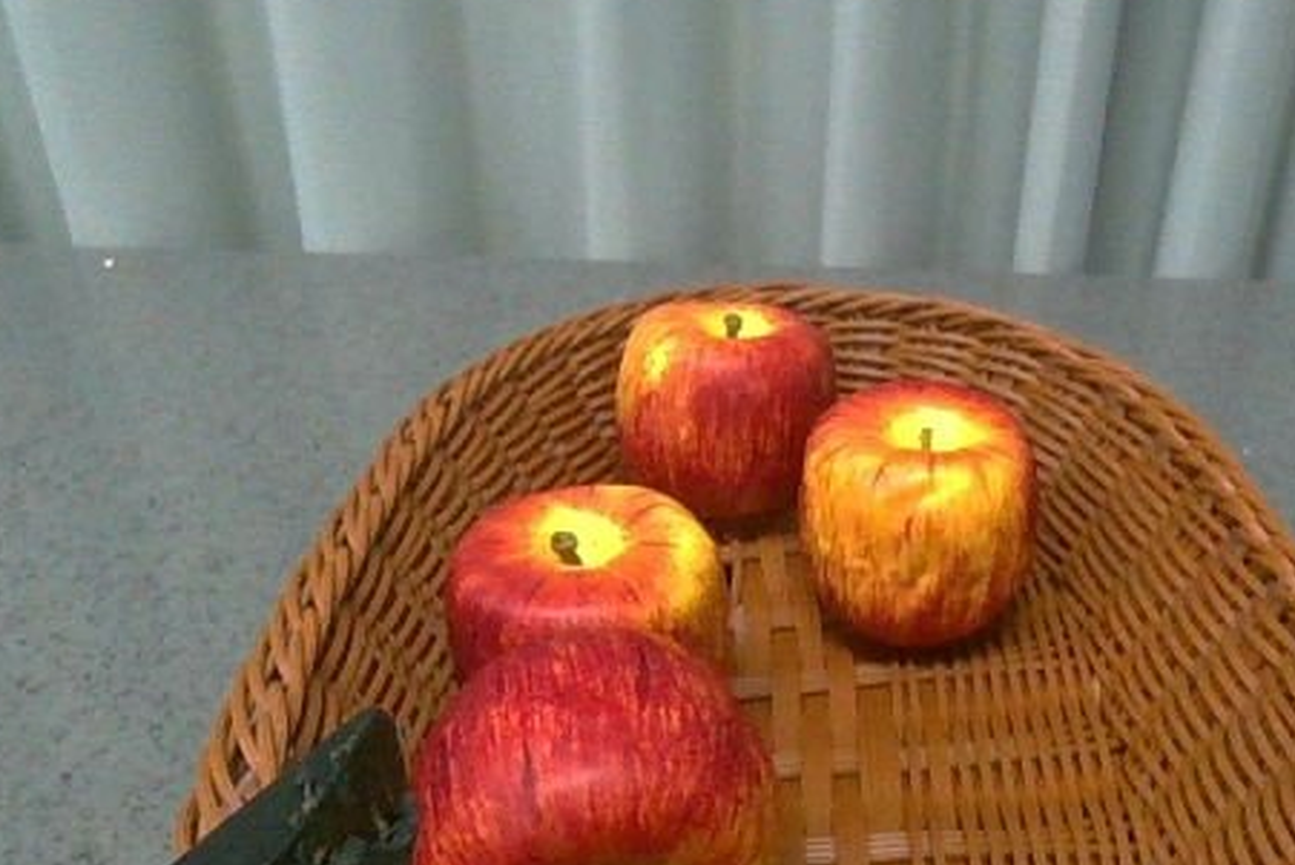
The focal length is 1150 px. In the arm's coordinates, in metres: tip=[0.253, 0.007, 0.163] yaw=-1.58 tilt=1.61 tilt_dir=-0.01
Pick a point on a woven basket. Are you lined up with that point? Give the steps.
Woven basket: at (1221, 547)
Going straight down, the gripper lands: below the image
Error right in the image ≈ 0.112 m
Error up in the image ≈ 0.173 m
Image right, in the arm's axes = (cos(yaw), sin(yaw)) = (cos(-1.58), sin(-1.58)) = (-0.009, -1.000)
Image up, in the arm's axes = (-sin(yaw), cos(yaw)) = (1.000, -0.009)
Move = error right × image right + error up × image up = 0.112 × (-0.009, -1.000) + 0.173 × (1.000, -0.009) = (0.172, -0.114) m
Goal = tip + move = (0.253, 0.007) + (0.172, -0.114) = (0.425, -0.107) m
Distance to move = √(0.172² + (-0.114)²) = 0.206 m
Lined up (within 0.02 m)? 0.206 ≥ 0.02, so no
